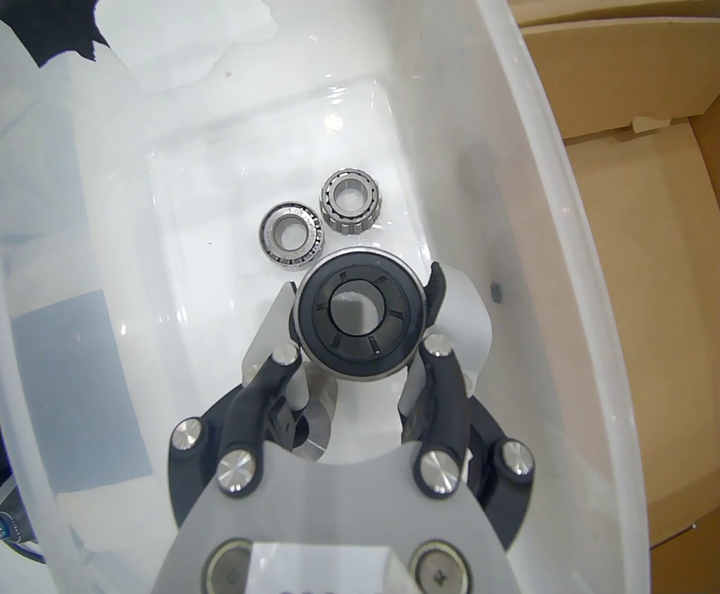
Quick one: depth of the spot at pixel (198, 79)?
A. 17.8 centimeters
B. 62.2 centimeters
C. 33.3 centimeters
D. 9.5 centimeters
A

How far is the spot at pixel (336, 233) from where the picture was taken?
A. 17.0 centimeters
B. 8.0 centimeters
A

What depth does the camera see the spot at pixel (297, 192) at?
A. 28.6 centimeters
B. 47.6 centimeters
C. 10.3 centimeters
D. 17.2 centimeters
D

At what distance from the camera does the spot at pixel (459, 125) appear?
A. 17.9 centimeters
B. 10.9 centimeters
B

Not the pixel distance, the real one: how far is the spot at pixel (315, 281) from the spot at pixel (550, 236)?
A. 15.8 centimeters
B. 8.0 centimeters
B

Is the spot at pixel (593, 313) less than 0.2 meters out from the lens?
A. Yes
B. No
A

